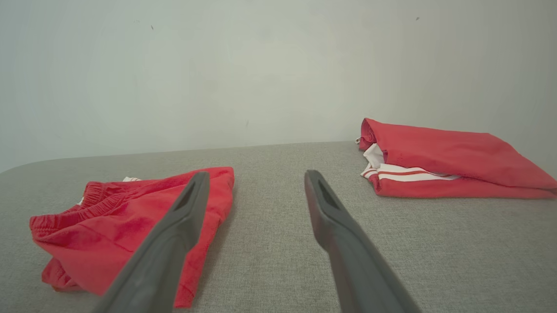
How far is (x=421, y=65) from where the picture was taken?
1.849 ft

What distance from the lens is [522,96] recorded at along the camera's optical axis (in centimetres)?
57.4

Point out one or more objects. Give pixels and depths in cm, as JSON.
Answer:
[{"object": "garment", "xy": [114, 230], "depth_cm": 18.4}]

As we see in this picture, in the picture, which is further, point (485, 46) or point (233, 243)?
point (485, 46)

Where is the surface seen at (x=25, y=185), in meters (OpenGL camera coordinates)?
(-0.413, -0.046, -0.352)

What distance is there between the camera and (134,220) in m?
0.191

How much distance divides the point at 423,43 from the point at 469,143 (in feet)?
0.973

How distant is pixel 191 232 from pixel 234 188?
0.243 metres

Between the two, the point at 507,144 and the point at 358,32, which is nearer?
the point at 507,144

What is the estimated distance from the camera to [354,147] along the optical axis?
1.414 ft

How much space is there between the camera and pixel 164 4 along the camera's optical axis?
1.746 ft

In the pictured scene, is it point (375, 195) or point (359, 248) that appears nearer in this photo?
point (359, 248)

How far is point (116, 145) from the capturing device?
2.177 ft

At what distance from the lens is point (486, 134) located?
401 mm

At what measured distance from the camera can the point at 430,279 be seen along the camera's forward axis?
0.628 ft

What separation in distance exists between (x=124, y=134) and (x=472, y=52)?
0.879 m

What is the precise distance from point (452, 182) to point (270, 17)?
0.473 metres

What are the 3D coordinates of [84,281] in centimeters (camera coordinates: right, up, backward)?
(-14.4, -9.2, -16.0)
